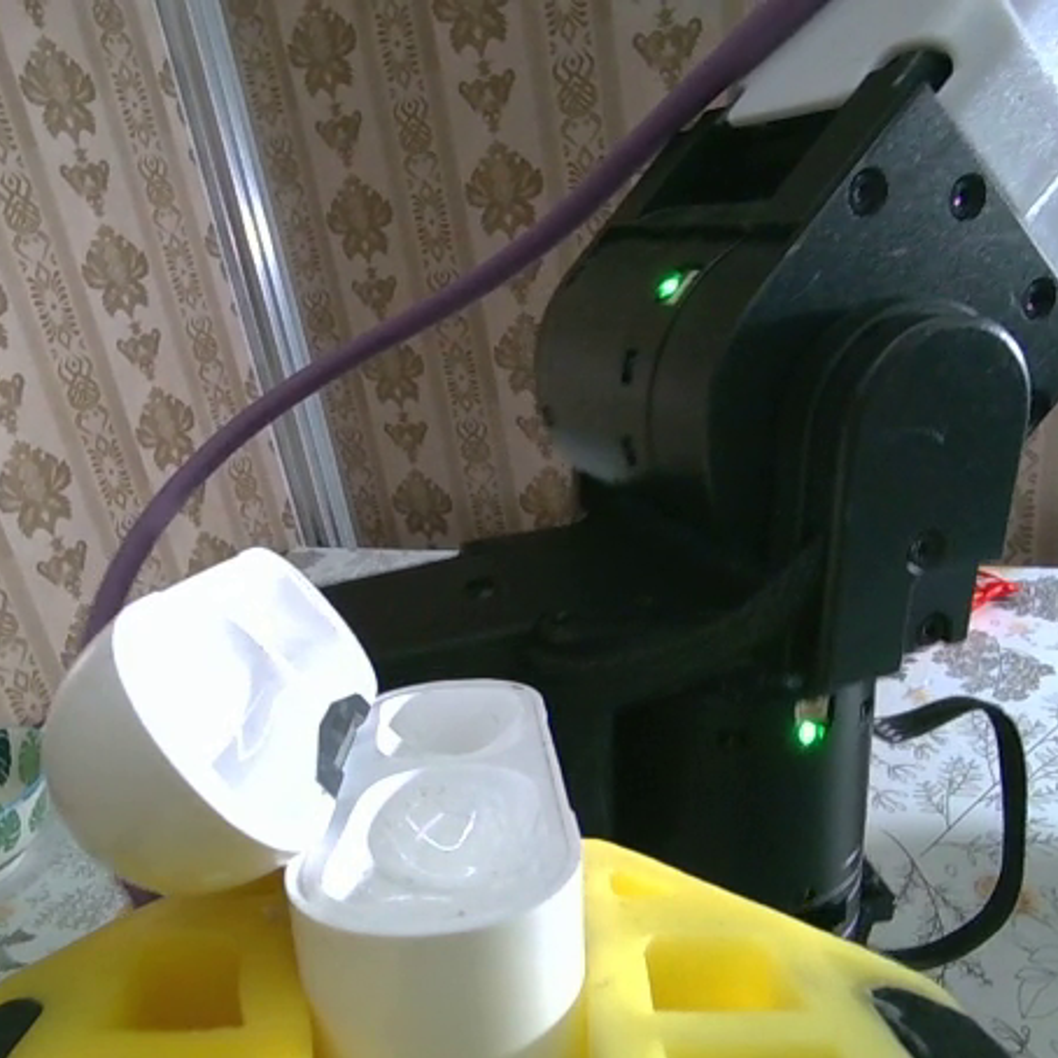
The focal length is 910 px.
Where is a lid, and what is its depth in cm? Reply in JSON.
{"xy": [213, 746], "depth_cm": 6.1}
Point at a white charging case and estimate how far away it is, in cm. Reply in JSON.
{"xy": [436, 910], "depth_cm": 5.7}
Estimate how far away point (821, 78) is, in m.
0.146
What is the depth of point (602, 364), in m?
0.161
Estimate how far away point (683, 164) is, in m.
0.163
